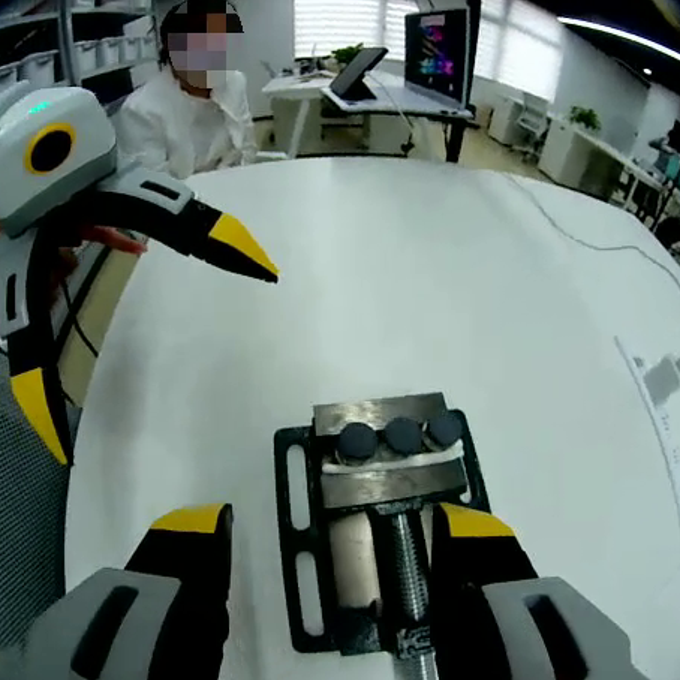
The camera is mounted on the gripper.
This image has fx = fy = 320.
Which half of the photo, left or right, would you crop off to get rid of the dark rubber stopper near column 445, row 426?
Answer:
Right
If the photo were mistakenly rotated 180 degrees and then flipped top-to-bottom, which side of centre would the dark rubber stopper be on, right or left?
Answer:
Left
